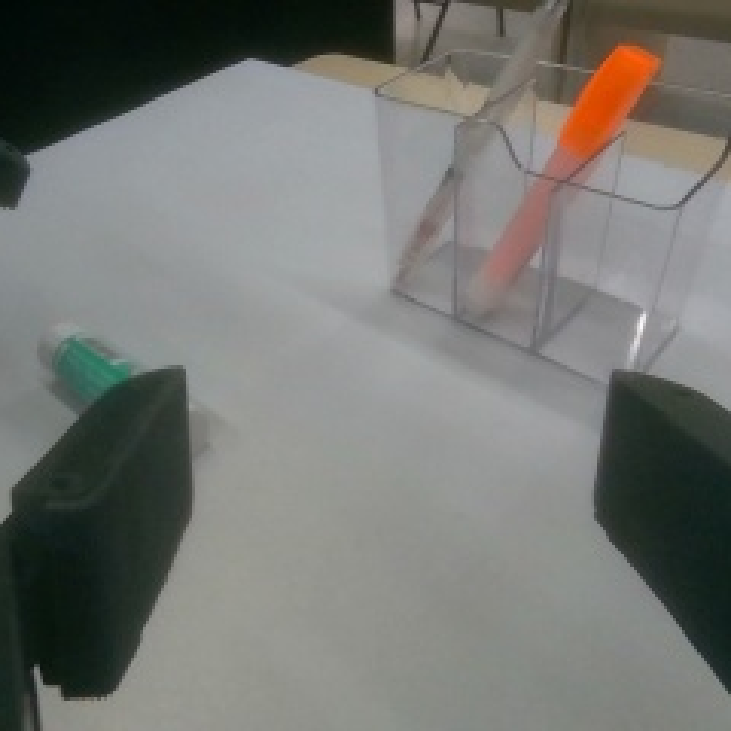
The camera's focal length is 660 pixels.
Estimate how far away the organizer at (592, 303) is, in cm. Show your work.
True size ≈ 11.6 cm
Edges: (520, 344), (568, 68)
Size in pixels = sqrt((568 - 520)^2 + (344 - 68)^2) = 280 px
Distance = focal length * true size / size in pixels = 660 * 11.6 / 280 = 27.3 cm
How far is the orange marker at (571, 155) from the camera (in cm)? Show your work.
True size ≈ 11.9 cm
Edges: (473, 312), (639, 49)
Size in pixels = sqrt((639 - 473)^2 + (312 - 49)^2) = 311 px
Distance = focal length * true size / size in pixels = 660 * 11.9 / 311 = 25.3 cm
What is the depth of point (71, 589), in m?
0.067
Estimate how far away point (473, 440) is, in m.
0.261
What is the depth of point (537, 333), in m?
0.282
